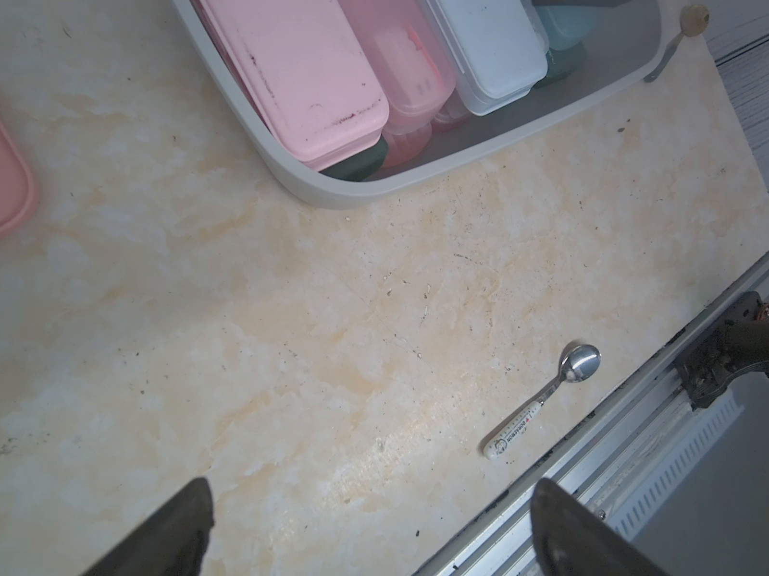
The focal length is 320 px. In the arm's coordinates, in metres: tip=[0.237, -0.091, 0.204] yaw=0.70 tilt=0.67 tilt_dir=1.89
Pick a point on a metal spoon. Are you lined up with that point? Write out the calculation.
Metal spoon: at (547, 398)
Where the gripper would land if lowered straight down: (296, 397)
Error right in the picture ≈ 0.269 m
Error up in the picture ≈ -0.011 m
Picture right, in the arm's axes = (cos(yaw), sin(yaw)) = (cos(0.70), sin(0.70)) = (0.765, 0.644)
Picture up, in the arm's axes = (-sin(yaw), cos(yaw)) = (-0.644, 0.765)
Move = error right × picture right + error up × picture up = 0.269 × (0.765, 0.644) + (-0.011) × (-0.644, 0.765) = (0.213, 0.165) m
New position = tip + move = (0.237, -0.091) + (0.213, 0.165) = (0.450, 0.074) m
Distance to move = √(0.213² + 0.165²) = 0.269 m
Lined up (within 0.02 m)? 0.269 ≥ 0.02, so no
